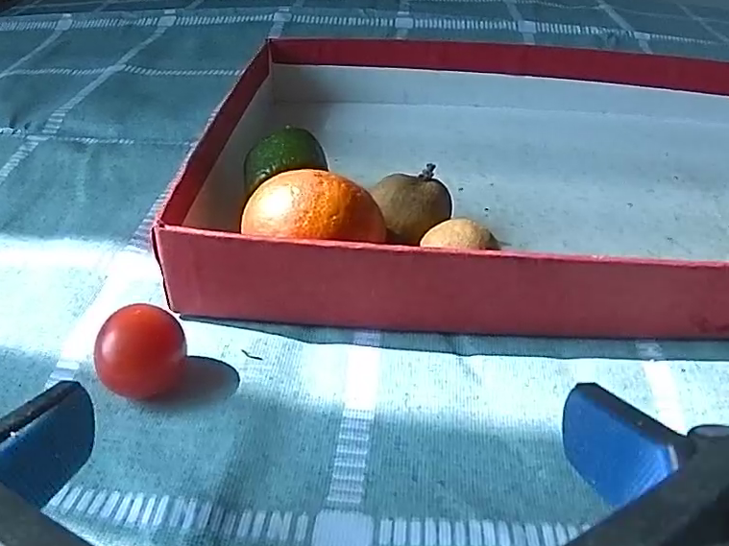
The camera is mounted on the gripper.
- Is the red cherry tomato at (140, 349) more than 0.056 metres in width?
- No
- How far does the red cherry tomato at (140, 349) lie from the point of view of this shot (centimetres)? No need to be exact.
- Estimated at 19 centimetres.
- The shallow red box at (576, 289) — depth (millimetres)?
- I'd say 198 millimetres.
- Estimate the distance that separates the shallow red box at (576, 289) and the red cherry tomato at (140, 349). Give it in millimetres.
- Around 124 millimetres, point to point.
